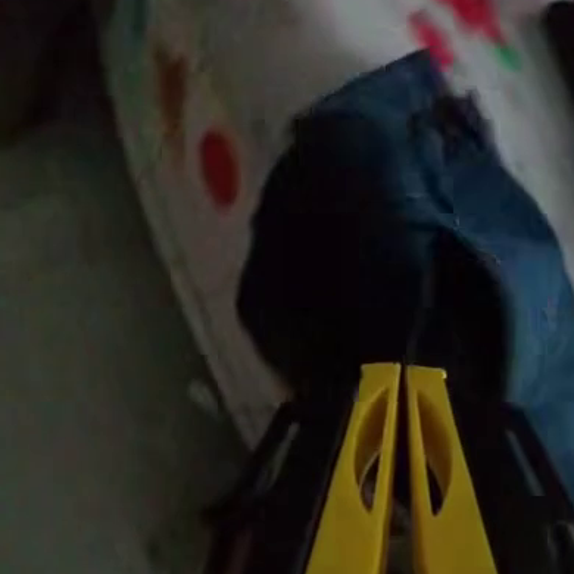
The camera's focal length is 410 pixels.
Operator: Which has the lower depth value, point 233,228 or point 144,305? Use a full sentence.
Robot: Between point 233,228 and point 144,305, the lens is nearest to point 233,228.
Operator: What's the z-distance of point 122,551 from the camera? A rough figure will do. Use a full sentence.
Robot: The camera sees point 122,551 at a depth of 814 mm.
Operator: Distance of point 551,200 from the lens? A rough figure will do. Use a full sentence.
Robot: Point 551,200 is at a depth of 484 mm.
Operator: Please tell me the depth of point 177,501 as seen from the camera. A rough figure will do. Use a full sentence.
Robot: The distance between the lens and point 177,501 is 899 mm.
Operator: Range to point 94,356? A rough figure will do. Use a full sentence.
Robot: Along the camera's viewing axis, point 94,356 is 904 mm out.
Operator: What's the range from the camera to point 217,349? A rough figure will do. Use a full sentence.
Robot: The distance from the camera to point 217,349 is 677 mm.
